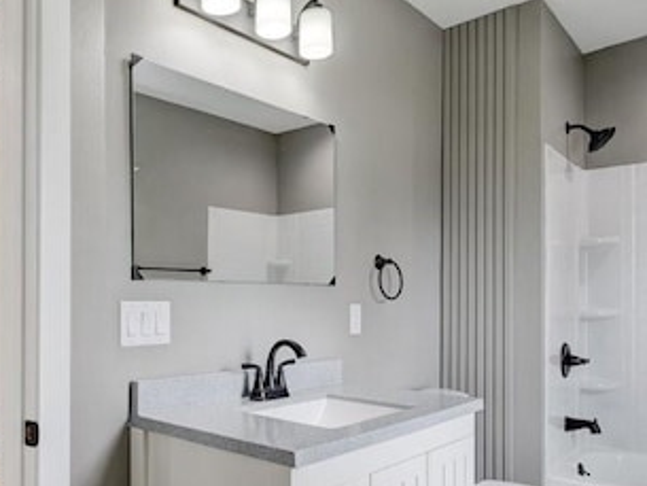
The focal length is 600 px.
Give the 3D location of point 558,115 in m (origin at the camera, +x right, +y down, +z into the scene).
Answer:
(1.11, -0.59, 3.21)

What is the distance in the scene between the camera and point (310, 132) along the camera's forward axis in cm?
225

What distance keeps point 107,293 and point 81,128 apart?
412 millimetres

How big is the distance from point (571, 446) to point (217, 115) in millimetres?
2496

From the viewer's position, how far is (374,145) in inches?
104

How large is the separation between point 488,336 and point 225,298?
5.11ft

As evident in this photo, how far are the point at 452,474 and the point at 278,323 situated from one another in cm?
72

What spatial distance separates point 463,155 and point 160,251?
6.16 ft

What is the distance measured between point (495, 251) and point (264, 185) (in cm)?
136

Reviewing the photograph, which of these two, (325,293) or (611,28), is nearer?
(325,293)

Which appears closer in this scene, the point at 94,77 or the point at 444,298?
the point at 94,77

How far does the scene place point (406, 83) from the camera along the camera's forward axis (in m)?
2.90

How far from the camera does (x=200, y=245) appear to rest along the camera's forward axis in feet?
5.90

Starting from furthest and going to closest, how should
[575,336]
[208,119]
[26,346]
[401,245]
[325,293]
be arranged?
[575,336], [401,245], [325,293], [208,119], [26,346]

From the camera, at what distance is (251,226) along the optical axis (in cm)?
200

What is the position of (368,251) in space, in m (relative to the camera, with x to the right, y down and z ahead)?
(0.17, 0.04, 2.54)

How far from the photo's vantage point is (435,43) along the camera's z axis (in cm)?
317

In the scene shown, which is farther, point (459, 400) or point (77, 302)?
point (459, 400)

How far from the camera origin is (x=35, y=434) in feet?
4.16

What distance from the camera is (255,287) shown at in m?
1.97

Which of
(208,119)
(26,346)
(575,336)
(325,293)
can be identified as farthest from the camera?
(575,336)

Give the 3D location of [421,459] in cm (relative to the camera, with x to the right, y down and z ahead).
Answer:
(26, 60, 165)

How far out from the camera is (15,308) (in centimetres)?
132
